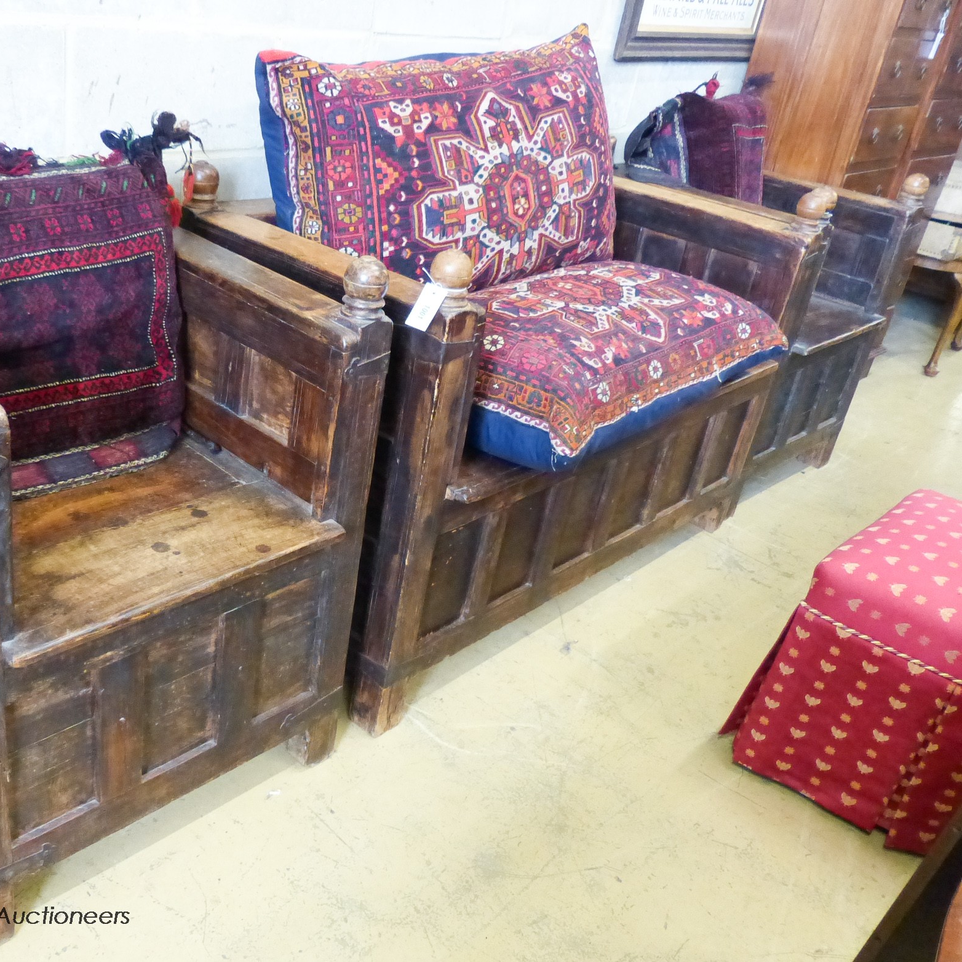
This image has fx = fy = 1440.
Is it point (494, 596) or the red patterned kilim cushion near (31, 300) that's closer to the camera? the red patterned kilim cushion near (31, 300)
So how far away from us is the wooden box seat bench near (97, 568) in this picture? approximately 2.02 metres
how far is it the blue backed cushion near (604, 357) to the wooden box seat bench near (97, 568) approximately 0.96 metres
